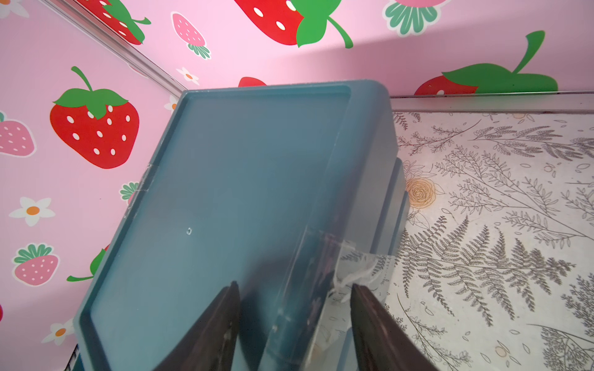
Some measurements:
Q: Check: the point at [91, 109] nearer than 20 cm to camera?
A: no
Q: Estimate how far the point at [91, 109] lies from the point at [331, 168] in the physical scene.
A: 68.6 cm
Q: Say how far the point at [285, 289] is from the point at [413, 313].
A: 23.4 cm
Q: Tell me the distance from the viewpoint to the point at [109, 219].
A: 58.3 cm
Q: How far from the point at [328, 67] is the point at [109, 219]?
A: 67.7 cm
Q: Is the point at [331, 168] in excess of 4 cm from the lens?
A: yes
